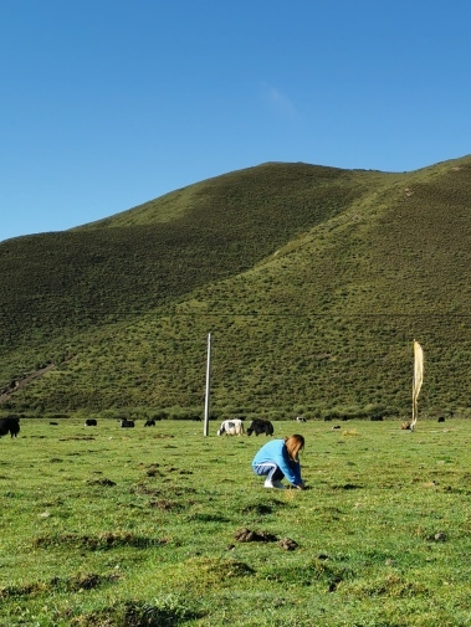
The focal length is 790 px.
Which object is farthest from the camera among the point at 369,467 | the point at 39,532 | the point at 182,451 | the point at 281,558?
the point at 182,451

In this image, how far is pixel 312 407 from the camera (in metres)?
58.3

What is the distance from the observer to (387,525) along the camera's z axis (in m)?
13.3

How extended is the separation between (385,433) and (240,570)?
28.5 metres

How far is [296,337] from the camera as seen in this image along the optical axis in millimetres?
75227

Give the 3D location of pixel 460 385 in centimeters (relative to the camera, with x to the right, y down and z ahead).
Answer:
(1857, 604, 6350)

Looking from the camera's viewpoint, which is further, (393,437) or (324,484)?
(393,437)

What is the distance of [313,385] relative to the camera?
6445 centimetres

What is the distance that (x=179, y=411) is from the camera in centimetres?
5957

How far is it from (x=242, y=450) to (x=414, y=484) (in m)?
11.7

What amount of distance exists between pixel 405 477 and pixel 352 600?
1183 cm

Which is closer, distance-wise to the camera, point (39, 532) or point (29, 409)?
point (39, 532)

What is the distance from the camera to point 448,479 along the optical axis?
19.4 m

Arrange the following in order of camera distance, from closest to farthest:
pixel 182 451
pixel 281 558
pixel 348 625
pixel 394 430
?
pixel 348 625 → pixel 281 558 → pixel 182 451 → pixel 394 430

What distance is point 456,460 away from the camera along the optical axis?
24474 millimetres

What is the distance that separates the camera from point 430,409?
5850 centimetres

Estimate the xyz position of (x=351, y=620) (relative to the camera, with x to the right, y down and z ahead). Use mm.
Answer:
(1199, 3195, 7894)

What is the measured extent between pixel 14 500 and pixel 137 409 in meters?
45.9

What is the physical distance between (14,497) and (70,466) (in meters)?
6.96

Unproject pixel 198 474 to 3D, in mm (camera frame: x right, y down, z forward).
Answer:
(-1010, 4485, 21457)

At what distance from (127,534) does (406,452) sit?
55.4ft

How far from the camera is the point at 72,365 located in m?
75.9

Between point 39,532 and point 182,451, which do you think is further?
point 182,451
